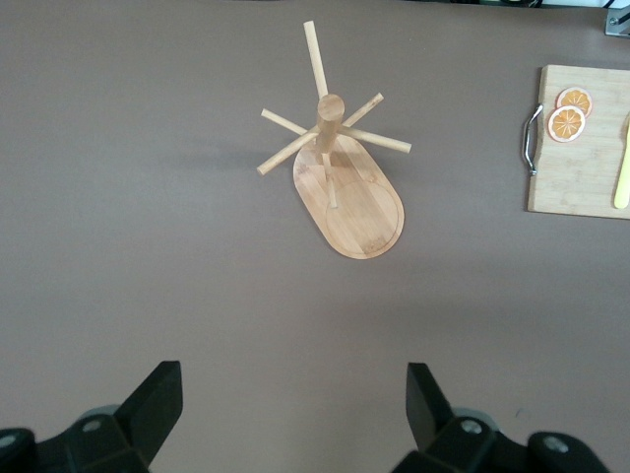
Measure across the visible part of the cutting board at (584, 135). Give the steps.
Actual size ≈ 23.6 cm
Endpoints: (578, 214), (590, 68)
Size in pixels = sqrt((590 - 578)^2 + (214 - 68)^2) = 146 px
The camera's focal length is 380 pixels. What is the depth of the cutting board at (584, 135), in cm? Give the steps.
Depth = focal length * actual size / size in pixels = 380 * 23.6 / 146 = 61.4 cm
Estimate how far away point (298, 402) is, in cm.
65.3
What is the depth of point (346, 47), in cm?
62.1
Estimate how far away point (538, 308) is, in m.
0.653
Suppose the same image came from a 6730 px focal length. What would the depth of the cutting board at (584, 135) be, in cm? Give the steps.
Depth = focal length * actual size / size in pixels = 6730 * 23.6 / 146 = 1087.9 cm
